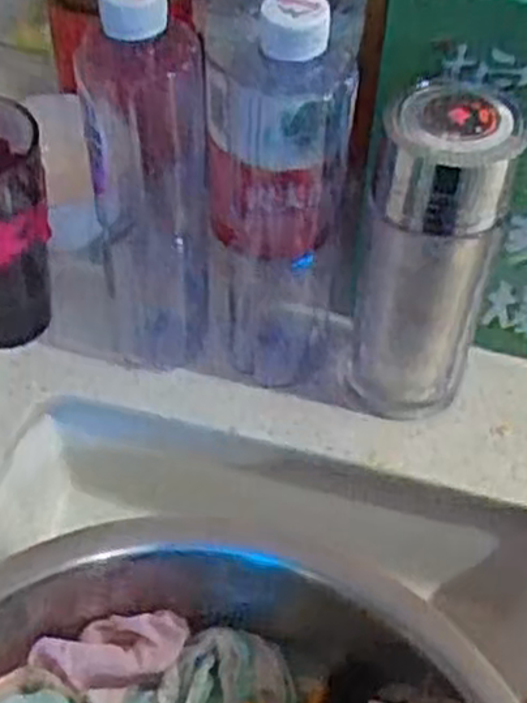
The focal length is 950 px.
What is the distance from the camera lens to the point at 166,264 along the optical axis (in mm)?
560

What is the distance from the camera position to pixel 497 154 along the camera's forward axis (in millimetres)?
447

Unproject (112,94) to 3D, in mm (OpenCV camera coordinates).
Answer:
(-75, -126, 478)

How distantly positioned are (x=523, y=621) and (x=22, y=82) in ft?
2.136

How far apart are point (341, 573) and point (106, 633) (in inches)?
5.53

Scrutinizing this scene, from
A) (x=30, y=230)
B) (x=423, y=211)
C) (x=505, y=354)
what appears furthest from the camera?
(x=505, y=354)

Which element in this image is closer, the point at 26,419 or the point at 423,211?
the point at 423,211

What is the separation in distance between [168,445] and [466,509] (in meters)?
0.186

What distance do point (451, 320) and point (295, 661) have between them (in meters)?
0.214

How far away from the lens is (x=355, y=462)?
56.1cm

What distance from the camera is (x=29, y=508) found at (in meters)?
0.599

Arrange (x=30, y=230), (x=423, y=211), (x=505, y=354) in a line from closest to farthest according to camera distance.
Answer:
(x=423, y=211), (x=30, y=230), (x=505, y=354)

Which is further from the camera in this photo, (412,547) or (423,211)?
(412,547)

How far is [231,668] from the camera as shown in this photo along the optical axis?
52.4 cm

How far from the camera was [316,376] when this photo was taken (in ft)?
1.951

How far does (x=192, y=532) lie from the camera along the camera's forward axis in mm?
521

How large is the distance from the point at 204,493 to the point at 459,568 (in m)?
0.167

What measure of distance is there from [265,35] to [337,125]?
0.302ft

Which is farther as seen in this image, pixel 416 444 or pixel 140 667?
pixel 416 444

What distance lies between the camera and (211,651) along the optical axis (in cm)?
52.9

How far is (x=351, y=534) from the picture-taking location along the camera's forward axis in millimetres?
600

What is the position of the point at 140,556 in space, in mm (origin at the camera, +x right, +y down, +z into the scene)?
(-69, 116, 521)

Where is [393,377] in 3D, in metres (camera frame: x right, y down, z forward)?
(0.075, 0.016, 0.558)
